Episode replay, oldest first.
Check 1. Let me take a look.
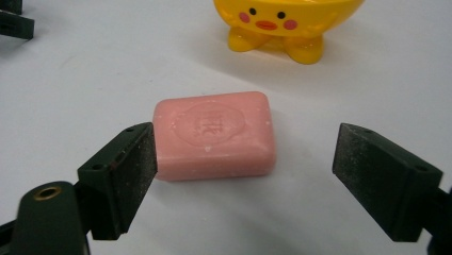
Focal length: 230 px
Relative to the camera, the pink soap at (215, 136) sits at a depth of 135 mm.
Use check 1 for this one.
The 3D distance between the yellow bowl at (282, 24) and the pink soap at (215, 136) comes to 99 mm.
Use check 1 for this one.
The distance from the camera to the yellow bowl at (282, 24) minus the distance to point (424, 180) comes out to 104 mm.
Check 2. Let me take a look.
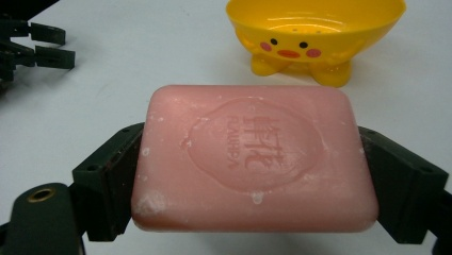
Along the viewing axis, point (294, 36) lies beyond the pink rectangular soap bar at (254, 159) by 80 mm.
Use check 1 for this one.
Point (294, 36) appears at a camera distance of 179 mm.
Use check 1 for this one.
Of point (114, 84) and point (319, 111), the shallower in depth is point (319, 111).
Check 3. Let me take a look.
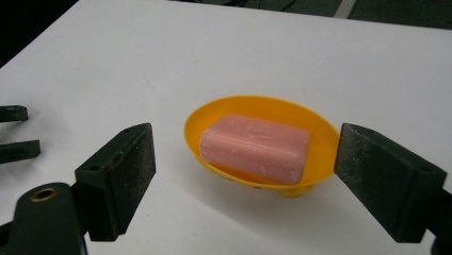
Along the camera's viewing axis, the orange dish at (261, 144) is 159 mm out.
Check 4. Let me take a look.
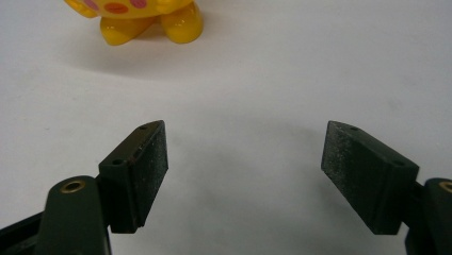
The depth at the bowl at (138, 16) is 158 mm.
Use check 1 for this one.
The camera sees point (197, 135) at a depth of 137 mm.
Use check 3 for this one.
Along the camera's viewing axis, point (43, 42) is 447 mm out.
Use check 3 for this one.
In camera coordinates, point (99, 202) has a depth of 66 mm.
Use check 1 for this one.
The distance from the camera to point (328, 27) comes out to 165 mm.
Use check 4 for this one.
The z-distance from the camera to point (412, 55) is 140 mm.
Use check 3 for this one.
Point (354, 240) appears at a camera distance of 181 mm.
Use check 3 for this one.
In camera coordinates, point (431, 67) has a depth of 244 mm.
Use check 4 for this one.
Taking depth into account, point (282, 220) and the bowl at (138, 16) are 156 mm apart.
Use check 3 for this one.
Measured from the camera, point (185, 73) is 318 mm away.
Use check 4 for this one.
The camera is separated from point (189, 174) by 122 mm.
